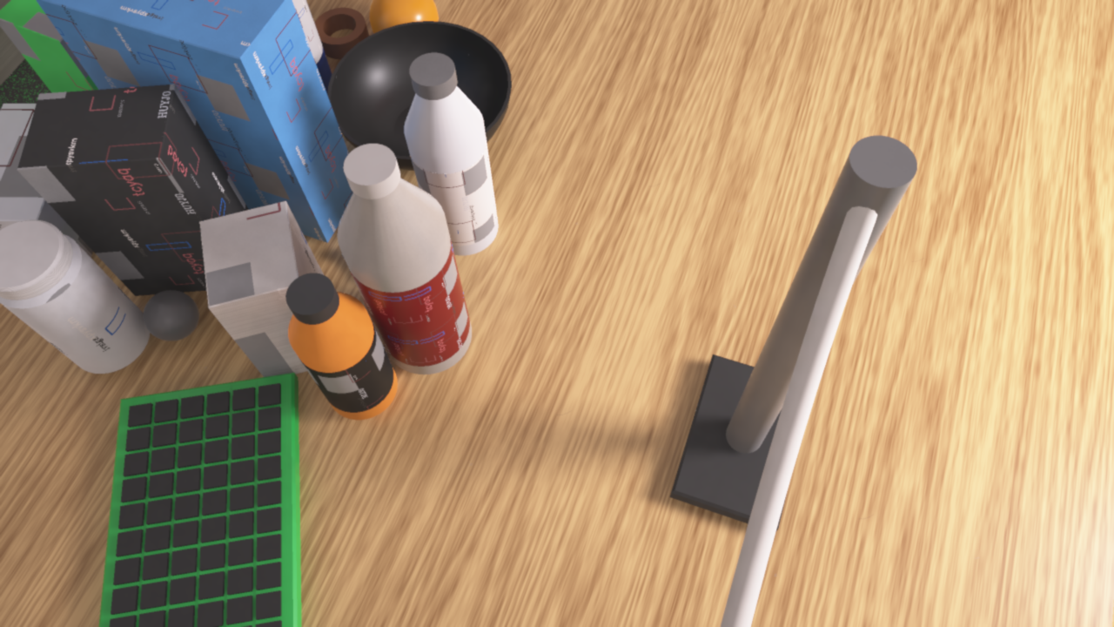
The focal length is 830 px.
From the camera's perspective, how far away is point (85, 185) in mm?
559

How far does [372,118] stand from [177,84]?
203mm

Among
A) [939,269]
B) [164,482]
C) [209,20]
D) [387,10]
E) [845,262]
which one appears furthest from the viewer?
[387,10]

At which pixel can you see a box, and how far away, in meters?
(130, 180), 0.557 meters

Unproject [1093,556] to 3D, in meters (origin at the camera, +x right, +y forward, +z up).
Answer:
(0.367, 0.570, -0.166)

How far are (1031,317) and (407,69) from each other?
22.58 inches

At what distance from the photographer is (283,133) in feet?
1.942

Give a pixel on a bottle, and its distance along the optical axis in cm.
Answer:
(339, 347), 53.7 cm

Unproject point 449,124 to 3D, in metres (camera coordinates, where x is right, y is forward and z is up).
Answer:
(-0.074, 0.571, 0.130)

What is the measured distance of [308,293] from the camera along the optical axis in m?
0.515

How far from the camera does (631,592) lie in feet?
1.854

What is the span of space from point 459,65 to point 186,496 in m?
0.436

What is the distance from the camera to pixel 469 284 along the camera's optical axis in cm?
68.4

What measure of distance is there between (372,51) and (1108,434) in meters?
0.671

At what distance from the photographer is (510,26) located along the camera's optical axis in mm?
824

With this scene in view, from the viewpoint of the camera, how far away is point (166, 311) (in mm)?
633

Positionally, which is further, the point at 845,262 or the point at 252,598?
the point at 252,598

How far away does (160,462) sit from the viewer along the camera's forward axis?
59.8cm

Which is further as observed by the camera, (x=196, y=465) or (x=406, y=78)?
(x=406, y=78)
